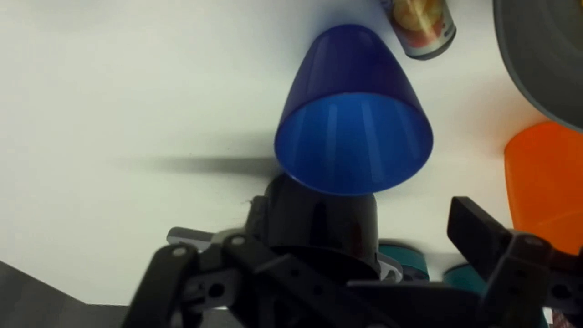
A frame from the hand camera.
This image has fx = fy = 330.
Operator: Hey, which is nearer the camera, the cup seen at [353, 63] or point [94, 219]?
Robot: That would be the cup seen at [353, 63].
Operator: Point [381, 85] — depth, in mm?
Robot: Approximately 142 mm.
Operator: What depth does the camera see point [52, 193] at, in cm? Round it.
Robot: Close to 38 cm.
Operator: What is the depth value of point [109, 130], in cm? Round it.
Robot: Roughly 29 cm.
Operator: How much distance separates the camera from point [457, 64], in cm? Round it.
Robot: Roughly 21 cm.
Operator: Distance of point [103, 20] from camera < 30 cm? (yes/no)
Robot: Yes.
